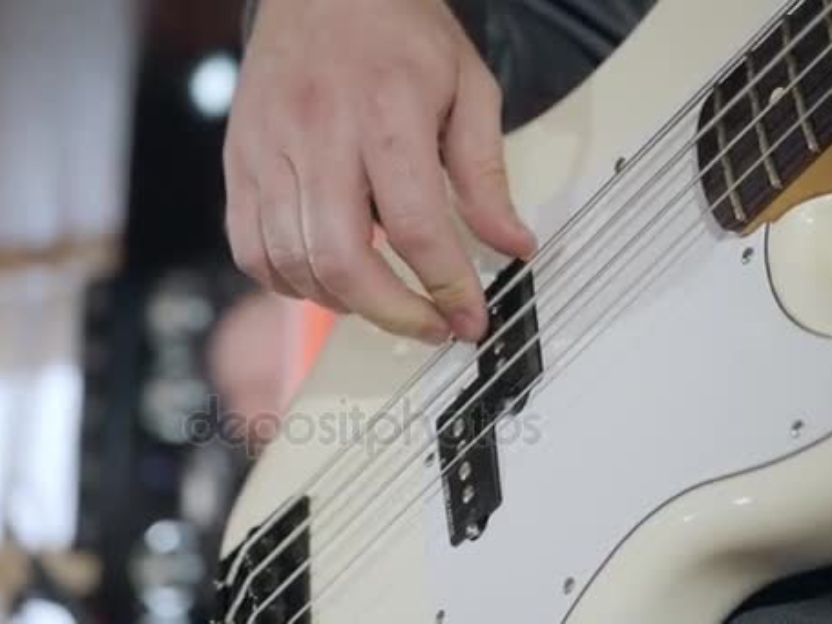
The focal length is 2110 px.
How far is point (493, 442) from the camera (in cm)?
90.4
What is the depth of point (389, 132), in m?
0.884
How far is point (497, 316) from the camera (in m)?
0.926
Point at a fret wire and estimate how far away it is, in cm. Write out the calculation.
Pixel: (727, 161)
Edges: (714, 88), (739, 221)
Apparent size = sqrt((739 - 714)**2 + (221 - 88)**2) = 135 px
Real size ~ 5.5 cm
Distance from the camera = focal length * real size / apparent size = 2110 * 5.5 / 135 = 86.0 cm
